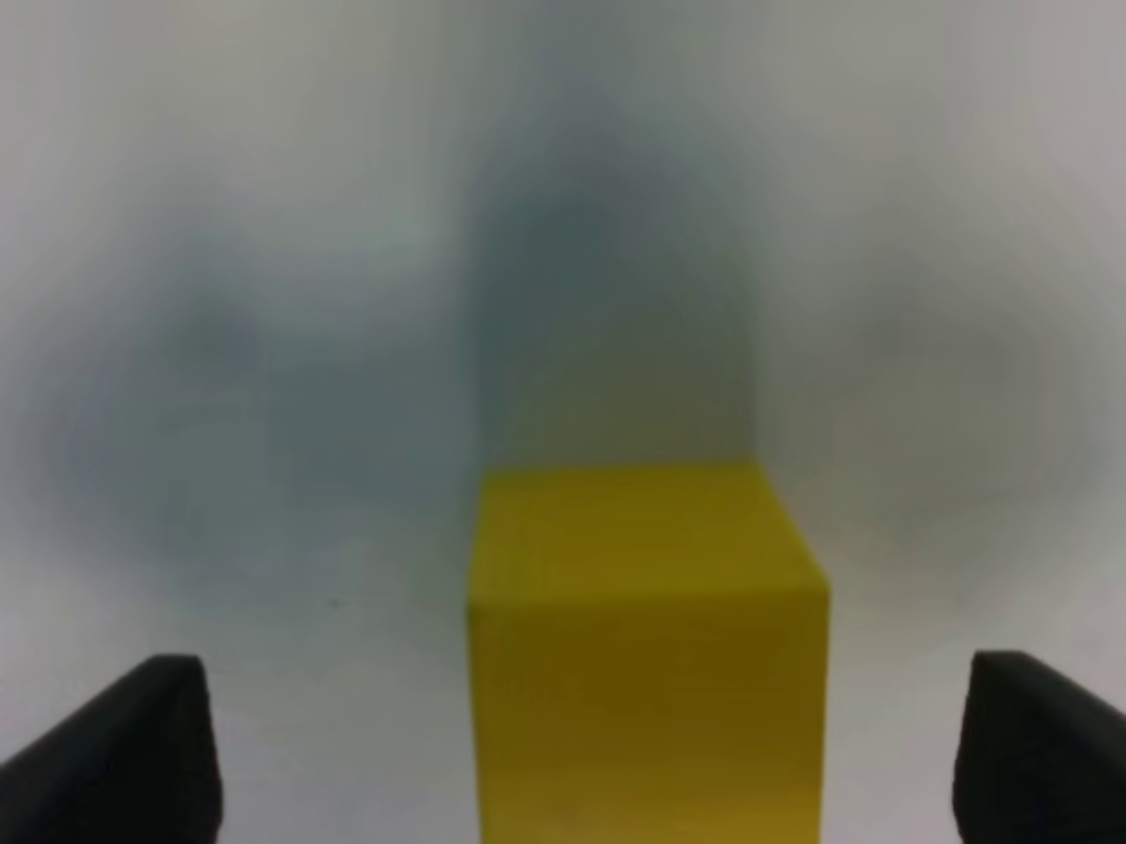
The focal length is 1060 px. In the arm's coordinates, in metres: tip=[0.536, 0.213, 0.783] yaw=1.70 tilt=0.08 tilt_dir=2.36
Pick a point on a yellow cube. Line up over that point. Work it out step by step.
Yellow cube: pixel (650, 653)
Going straight down, the gripper lands at: (601, 688)
Gap right in the picture ≈ 0.004 m
Gap up in the picture ≈ 0.008 m
Picture right, in the arm's axes = (cos(yaw), sin(yaw)) = (cos(1.70), sin(1.70)) = (-0.129, 0.992)
Picture up, in the arm's axes = (-sin(yaw), cos(yaw)) = (-0.992, -0.129)
Move = gap right · picture right + gap up · picture up = 0.004 · (-0.129, 0.992) + 0.008 · (-0.992, -0.129) = (-0.008, 0.003) m
Goal = tip + move = (0.536, 0.213) + (-0.008, 0.003) = (0.528, 0.216) m
Length of the move = √((-0.008)² + 0.003²) = 0.009 m
Lined up before moving (within 0.02 m)? 0.009 < 0.02, so yes
